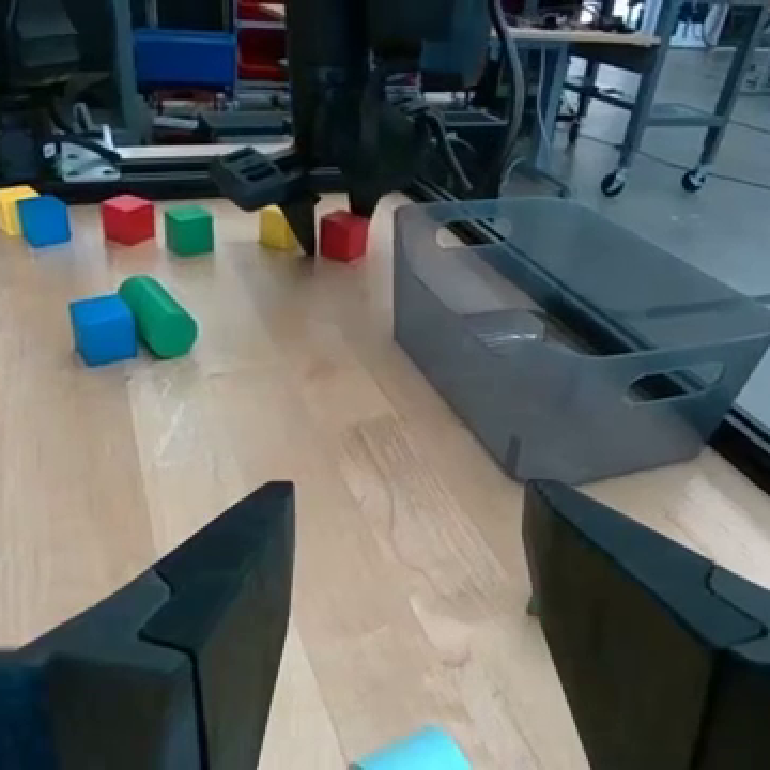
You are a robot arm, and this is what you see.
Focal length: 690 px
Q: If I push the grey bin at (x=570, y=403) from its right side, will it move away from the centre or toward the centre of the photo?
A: Toward the centre
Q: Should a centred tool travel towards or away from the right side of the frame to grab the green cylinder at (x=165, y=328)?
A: Away from
